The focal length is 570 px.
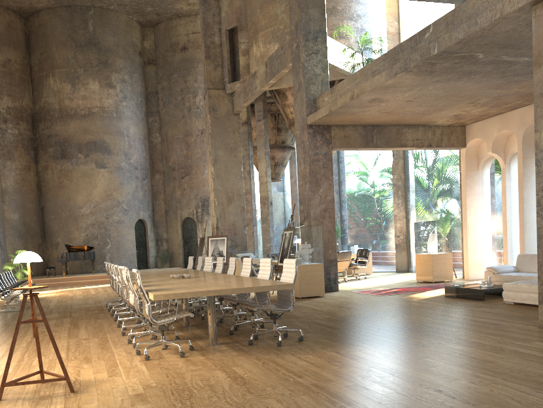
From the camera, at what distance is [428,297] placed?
11.2 metres

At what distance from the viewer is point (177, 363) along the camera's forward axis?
19.5 feet

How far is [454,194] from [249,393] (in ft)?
116

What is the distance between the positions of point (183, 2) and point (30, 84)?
7.59 metres

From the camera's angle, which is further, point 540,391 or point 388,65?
point 388,65

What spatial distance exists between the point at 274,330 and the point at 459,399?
316 cm

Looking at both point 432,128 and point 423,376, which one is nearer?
point 423,376

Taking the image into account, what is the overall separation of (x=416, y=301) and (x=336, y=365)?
5504mm

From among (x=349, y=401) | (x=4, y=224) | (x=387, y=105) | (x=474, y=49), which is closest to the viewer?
(x=349, y=401)

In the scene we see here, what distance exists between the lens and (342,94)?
484 inches

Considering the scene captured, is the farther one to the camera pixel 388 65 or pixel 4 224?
pixel 4 224

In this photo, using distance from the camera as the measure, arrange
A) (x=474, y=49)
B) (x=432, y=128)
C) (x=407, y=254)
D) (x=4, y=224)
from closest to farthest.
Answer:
(x=474, y=49), (x=432, y=128), (x=407, y=254), (x=4, y=224)

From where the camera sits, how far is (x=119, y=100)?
2563 centimetres

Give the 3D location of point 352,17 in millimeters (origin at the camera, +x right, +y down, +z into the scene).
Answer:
(2274, -5181, 17153)

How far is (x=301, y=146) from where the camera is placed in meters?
13.8

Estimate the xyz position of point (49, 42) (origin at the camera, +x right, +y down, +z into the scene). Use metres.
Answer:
(-9.40, -6.75, 25.17)

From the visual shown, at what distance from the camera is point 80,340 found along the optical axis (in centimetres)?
794

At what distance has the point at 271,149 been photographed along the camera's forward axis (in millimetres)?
22407

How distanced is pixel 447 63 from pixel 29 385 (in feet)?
24.8

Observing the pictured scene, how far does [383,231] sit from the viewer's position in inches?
1533

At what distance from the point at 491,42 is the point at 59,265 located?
826 inches

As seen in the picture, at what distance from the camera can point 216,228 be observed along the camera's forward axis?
18275mm

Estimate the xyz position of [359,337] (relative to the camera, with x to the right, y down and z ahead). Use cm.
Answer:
(110, 165, 705)
